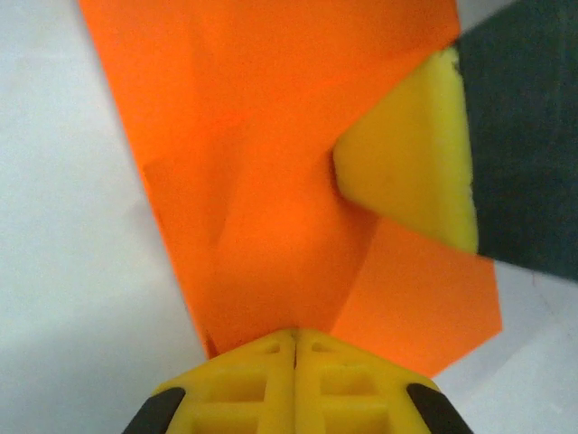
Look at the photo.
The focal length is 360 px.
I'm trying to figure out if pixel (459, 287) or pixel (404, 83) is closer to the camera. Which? pixel (404, 83)
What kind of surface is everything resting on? A plain, whitish surface
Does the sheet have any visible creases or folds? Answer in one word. Yes
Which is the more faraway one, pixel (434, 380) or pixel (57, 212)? pixel (434, 380)
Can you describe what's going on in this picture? A bright orange, creased sheet that looks like paper lies on a pale surface. A yellow gripper pokes in from the bottom edge, and a yellow wedge-shaped piece attached to something dark comes in from the right, over the sheet. The view is close up and a little blurry.
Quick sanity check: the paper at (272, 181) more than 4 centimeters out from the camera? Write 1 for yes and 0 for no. 1
